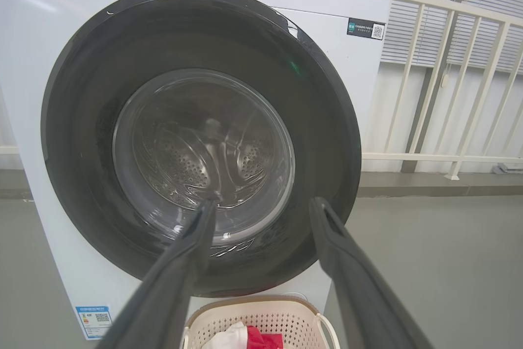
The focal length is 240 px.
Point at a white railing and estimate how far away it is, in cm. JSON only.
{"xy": [508, 21], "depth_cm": 119.7}
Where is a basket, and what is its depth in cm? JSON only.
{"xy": [283, 315], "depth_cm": 55.2}
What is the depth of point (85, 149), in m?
0.373
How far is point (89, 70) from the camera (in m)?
0.320
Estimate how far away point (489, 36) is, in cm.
124.7
